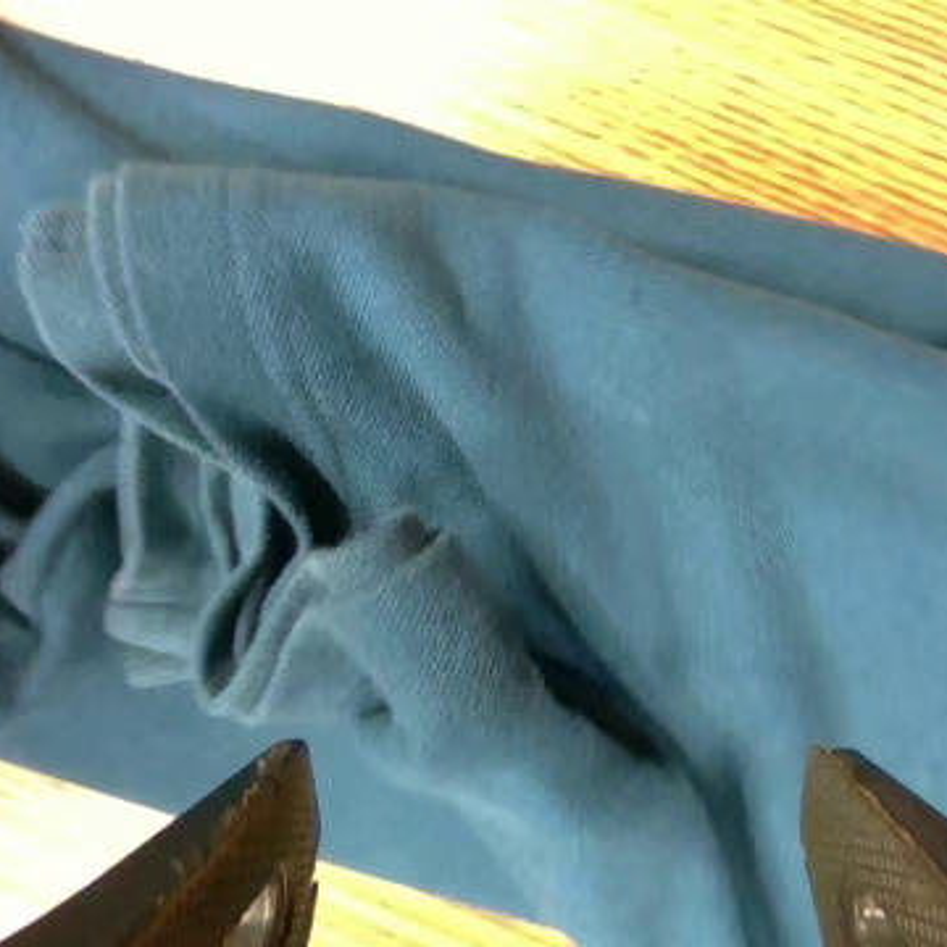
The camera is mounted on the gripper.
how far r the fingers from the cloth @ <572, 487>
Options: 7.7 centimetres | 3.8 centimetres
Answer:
7.7 centimetres
